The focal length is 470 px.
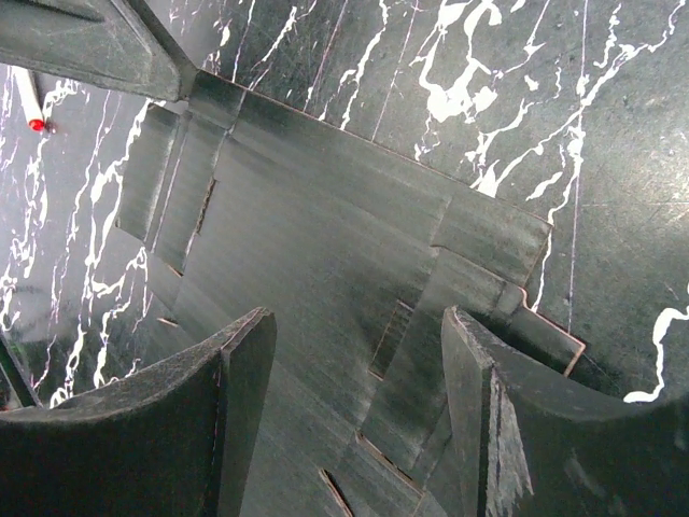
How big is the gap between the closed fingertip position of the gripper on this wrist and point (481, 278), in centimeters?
4.3

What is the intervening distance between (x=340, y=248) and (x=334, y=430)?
0.241 feet

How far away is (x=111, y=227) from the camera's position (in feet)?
1.004

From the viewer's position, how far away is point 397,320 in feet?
0.558

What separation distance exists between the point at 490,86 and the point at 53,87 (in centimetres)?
35.1

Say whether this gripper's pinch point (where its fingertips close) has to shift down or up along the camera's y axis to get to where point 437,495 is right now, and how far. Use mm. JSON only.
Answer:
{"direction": "down", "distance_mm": 63}

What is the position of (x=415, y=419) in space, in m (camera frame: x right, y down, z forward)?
(0.025, 0.058, 0.165)

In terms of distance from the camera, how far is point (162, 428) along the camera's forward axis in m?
0.073

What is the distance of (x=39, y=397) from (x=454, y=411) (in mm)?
378

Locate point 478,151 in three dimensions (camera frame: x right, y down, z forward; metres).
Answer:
(0.044, -0.035, 0.151)

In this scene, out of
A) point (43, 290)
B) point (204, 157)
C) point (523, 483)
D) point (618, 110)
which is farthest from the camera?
point (43, 290)

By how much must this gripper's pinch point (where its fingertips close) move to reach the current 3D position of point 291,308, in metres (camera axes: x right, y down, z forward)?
(-0.026, 0.002, 0.055)

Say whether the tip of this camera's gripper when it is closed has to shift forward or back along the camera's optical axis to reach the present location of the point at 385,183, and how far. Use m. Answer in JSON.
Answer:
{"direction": "forward", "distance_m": 0.025}

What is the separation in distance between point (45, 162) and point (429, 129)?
0.333 meters

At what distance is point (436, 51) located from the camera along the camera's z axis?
6.33 inches

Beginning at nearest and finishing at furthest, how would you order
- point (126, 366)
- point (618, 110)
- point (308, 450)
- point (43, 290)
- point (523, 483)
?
point (523, 483) → point (618, 110) → point (308, 450) → point (126, 366) → point (43, 290)

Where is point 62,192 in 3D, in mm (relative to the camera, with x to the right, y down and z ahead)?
(-204, -48, 354)

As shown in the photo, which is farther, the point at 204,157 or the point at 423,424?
the point at 204,157

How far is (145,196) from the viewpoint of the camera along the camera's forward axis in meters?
0.280

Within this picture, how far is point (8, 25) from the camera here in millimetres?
176

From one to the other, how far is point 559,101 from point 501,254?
49 mm

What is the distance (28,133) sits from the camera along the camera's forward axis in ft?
1.296

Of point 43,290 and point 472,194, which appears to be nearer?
point 472,194

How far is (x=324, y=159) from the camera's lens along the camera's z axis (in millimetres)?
193

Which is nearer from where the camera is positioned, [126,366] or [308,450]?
[308,450]

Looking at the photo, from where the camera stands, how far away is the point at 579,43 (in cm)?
13.1

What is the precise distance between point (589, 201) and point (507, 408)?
8.0 cm
